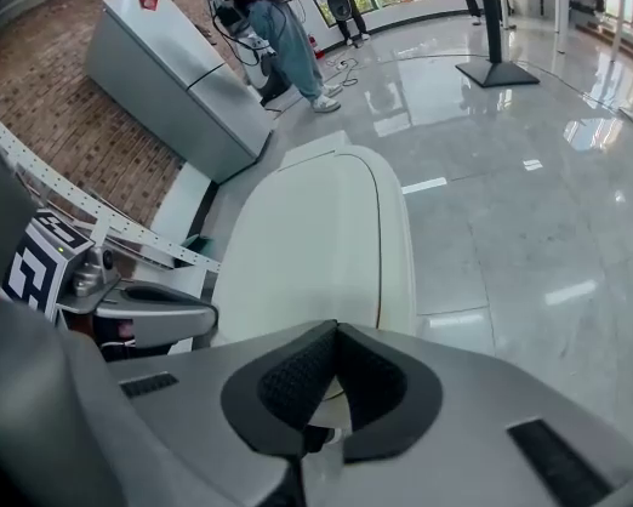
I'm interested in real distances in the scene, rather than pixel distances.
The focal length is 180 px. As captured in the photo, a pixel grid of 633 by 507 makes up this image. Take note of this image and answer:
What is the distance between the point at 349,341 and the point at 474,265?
475mm

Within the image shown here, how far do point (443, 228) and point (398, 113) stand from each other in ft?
2.209

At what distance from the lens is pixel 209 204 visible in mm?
1385

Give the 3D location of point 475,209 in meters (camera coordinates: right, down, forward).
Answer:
(0.458, -0.120, 0.400)

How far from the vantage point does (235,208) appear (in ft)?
3.695

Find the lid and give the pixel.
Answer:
[314, 241]

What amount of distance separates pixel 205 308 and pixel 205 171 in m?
1.570

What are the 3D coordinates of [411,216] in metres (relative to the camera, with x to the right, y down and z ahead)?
(0.292, -0.111, 0.507)

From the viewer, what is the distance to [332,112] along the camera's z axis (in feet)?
3.271

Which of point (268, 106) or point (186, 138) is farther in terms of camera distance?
point (268, 106)

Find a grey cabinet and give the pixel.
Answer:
(161, 84)

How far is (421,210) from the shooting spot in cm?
49.6

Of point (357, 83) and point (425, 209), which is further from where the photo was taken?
point (357, 83)

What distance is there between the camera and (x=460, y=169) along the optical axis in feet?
1.497

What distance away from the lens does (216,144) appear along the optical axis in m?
1.068

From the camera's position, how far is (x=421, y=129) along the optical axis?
1.934 feet

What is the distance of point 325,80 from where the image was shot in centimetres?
134.4

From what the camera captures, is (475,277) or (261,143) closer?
(475,277)

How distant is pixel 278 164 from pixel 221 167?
562 millimetres
